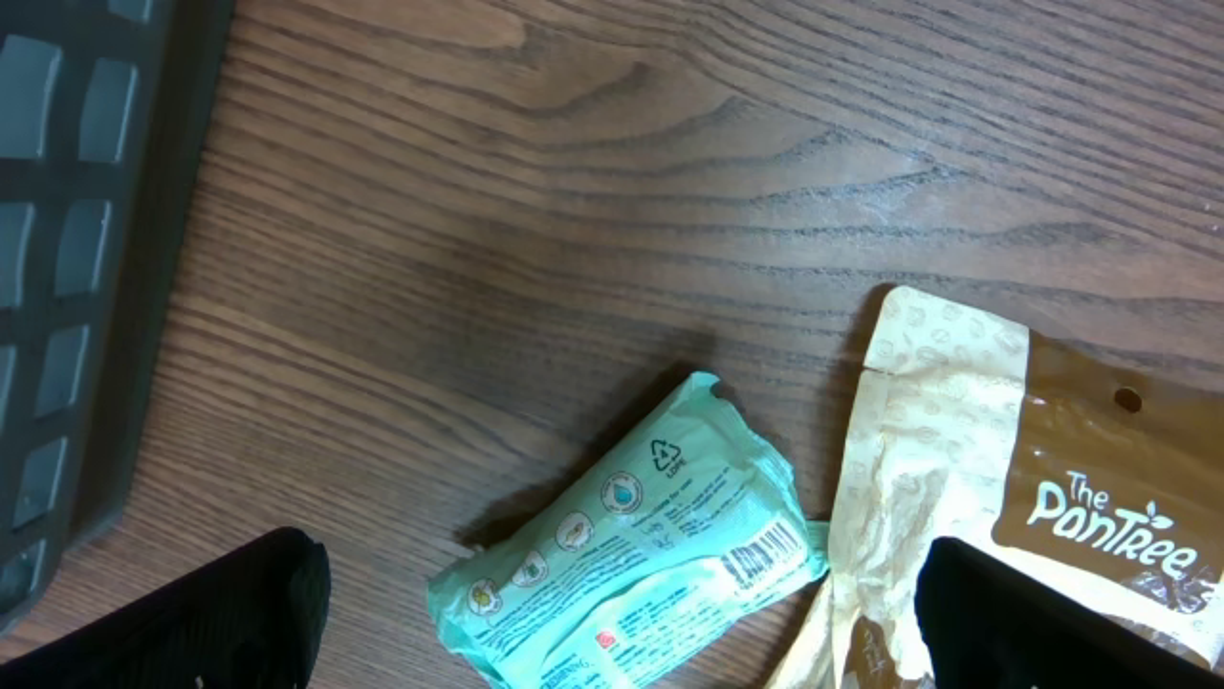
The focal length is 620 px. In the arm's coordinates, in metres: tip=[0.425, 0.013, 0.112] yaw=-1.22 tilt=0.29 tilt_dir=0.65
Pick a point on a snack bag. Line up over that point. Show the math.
Snack bag: at (674, 542)
Going straight down, the gripper lands at: (642, 384)
Offset right in the picture ≈ 0.012 m
Offset up in the picture ≈ -0.044 m
Picture right, in the arm's axes = (cos(yaw), sin(yaw)) = (cos(-1.22), sin(-1.22)) = (0.344, -0.939)
Picture up, in the arm's axes = (-sin(yaw), cos(yaw)) = (0.939, 0.344)
Move = offset right * picture right + offset up * picture up = 0.012 * (0.344, -0.939) + (-0.044) * (0.939, 0.344) = (-0.037, -0.026) m
New position = tip + move = (0.425, 0.013) + (-0.037, -0.026) = (0.388, -0.013) m
Distance to move = sqrt((-0.037)^2 + (-0.026)^2) = 0.045 m
Already lined up (within 0.02 m)? 0.045 >= 0.02, so no
